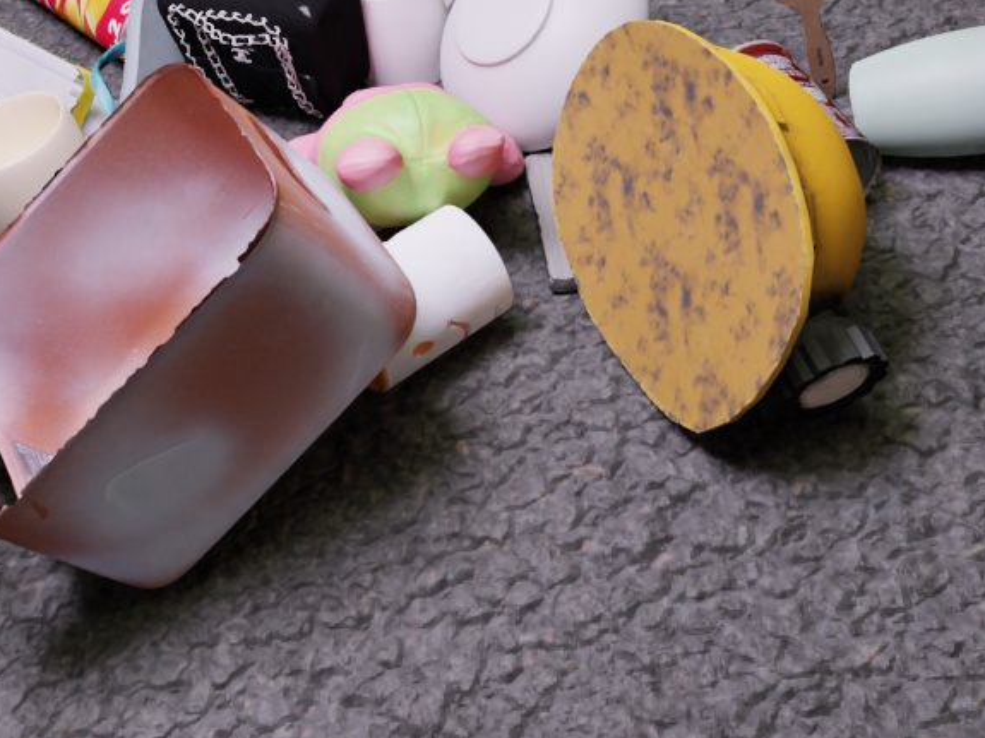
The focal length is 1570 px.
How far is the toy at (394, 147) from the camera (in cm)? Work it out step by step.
Opposite edges: (355, 93), (466, 208)
Physical size ≈ 11.2 cm
Size in the image = √((466 − 355)² + (208 − 93)²) = 160 px
Distance = focal length × physical size / size in the image = 1570 × 11.2 / 160 = 109.9 cm
